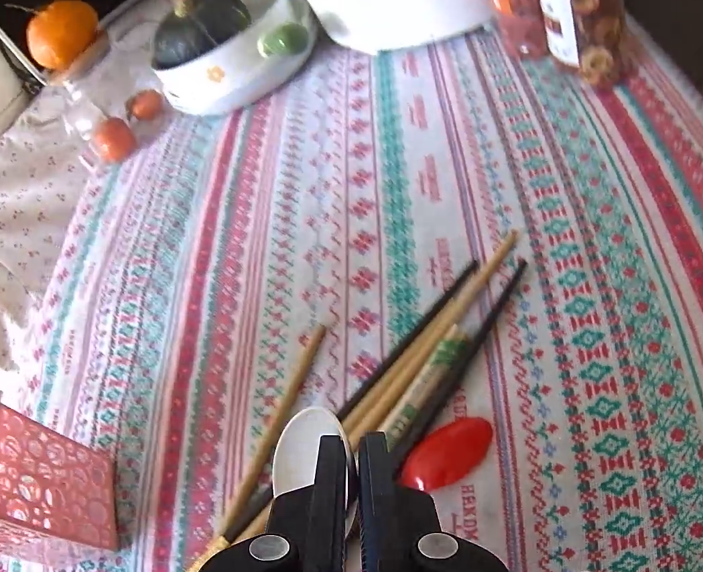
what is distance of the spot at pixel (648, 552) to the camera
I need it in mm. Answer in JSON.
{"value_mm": 156}

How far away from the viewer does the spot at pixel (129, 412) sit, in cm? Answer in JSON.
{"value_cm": 31.0}

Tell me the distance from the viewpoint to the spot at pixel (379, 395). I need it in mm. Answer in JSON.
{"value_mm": 245}

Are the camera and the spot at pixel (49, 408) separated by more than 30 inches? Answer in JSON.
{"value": false}

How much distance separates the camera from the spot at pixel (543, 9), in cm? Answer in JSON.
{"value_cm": 28.4}

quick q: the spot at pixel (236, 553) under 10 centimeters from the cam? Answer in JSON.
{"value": true}

